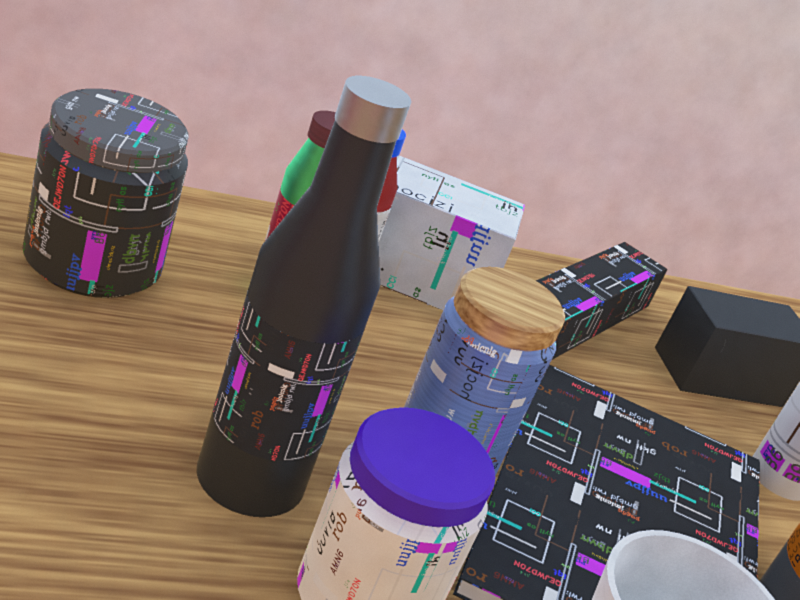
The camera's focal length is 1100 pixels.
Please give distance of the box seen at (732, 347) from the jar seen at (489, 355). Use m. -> 0.32m.
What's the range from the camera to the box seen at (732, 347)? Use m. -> 0.80m.
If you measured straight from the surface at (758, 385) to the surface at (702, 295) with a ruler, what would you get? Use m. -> 0.08m.
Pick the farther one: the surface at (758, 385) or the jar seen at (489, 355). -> The surface at (758, 385).
